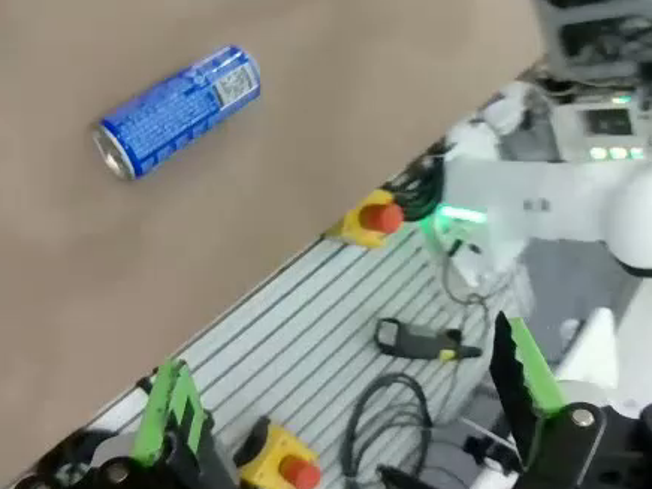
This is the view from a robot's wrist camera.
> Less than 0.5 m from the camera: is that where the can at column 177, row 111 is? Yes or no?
Yes
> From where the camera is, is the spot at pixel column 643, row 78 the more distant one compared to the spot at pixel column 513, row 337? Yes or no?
Yes
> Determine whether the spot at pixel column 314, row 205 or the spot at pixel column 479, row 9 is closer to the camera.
spot at pixel column 314, row 205
